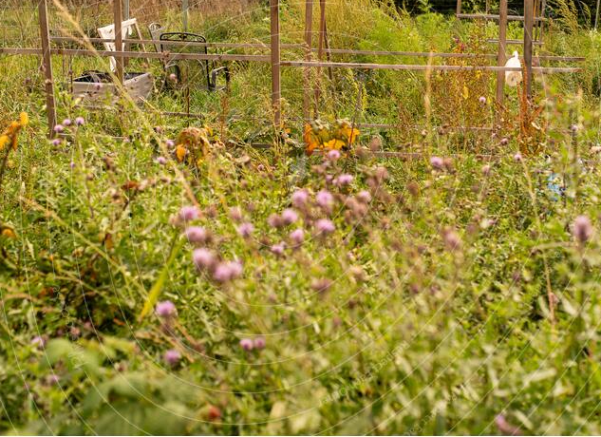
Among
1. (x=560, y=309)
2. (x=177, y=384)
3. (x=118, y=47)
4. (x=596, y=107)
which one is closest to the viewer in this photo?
(x=177, y=384)

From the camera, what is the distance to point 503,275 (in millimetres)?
2679

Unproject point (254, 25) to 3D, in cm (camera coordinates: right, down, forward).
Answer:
(-47, -201, 996)

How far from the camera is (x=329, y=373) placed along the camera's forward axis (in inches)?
77.3

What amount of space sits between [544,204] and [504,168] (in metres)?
0.31

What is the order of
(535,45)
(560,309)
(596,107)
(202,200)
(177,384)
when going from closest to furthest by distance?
(177,384) → (560,309) → (202,200) → (596,107) → (535,45)

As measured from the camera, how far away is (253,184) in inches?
127

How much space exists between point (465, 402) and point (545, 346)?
0.79 ft

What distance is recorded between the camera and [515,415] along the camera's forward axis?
193cm

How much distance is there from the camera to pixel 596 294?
2.21 meters

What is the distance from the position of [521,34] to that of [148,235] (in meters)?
8.09

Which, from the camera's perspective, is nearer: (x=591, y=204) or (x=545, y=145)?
(x=591, y=204)

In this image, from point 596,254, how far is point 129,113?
7.29 ft

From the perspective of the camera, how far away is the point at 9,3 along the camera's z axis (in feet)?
29.0

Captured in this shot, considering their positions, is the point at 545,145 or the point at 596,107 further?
the point at 596,107

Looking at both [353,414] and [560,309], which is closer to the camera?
[353,414]

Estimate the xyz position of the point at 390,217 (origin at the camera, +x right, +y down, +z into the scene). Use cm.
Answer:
(28, 0, 302)

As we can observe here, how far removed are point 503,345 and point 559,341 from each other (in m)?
0.16

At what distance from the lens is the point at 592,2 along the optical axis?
13488 millimetres

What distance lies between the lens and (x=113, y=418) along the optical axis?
1.87 meters

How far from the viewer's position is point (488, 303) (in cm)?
239

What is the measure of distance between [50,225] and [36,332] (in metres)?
0.74

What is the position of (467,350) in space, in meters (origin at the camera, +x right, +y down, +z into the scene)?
(0.36, 0.28, 2.07)
